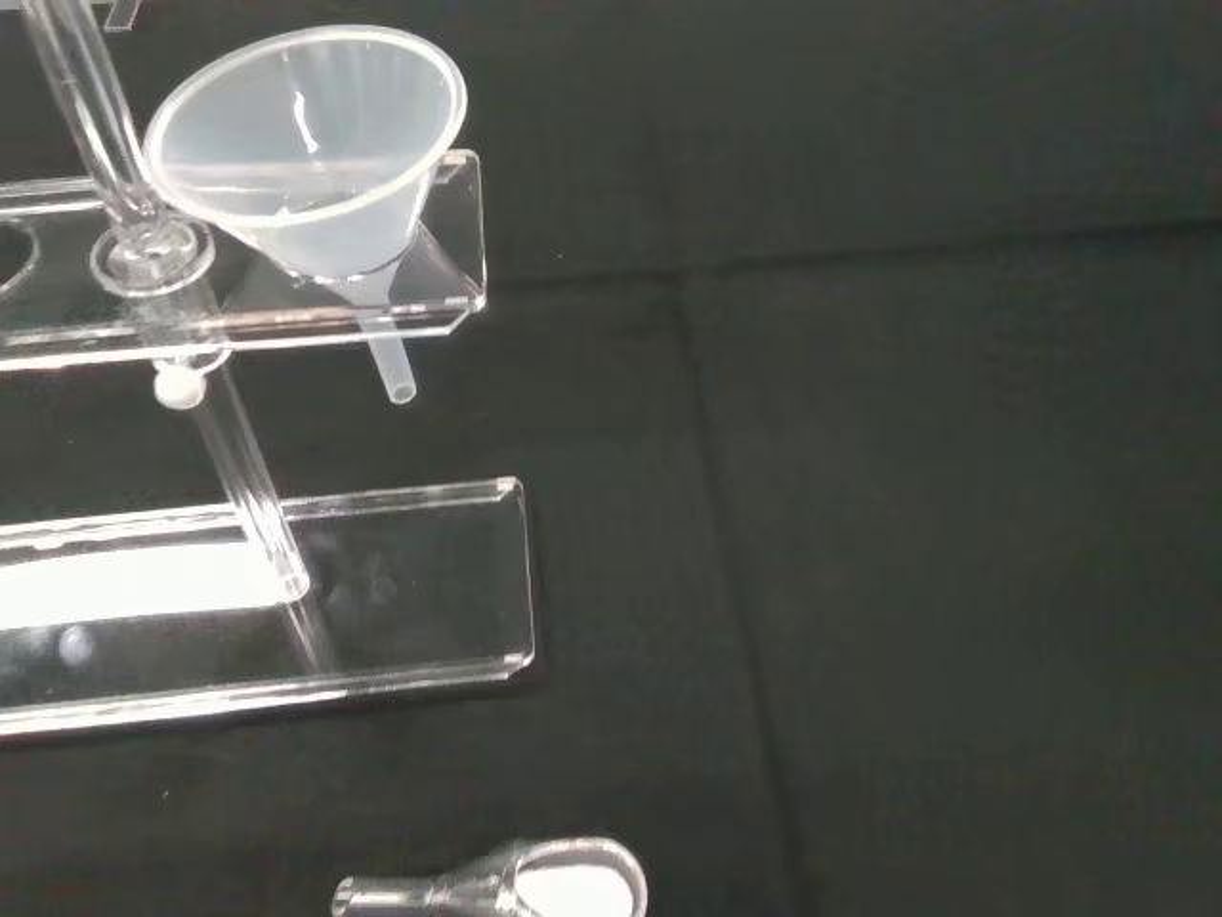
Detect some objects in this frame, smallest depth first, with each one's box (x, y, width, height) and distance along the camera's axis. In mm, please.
translucent plastic funnel: [145, 27, 321, 252]; 342 mm
clear acrylic stand: [0, 0, 535, 736]; 483 mm

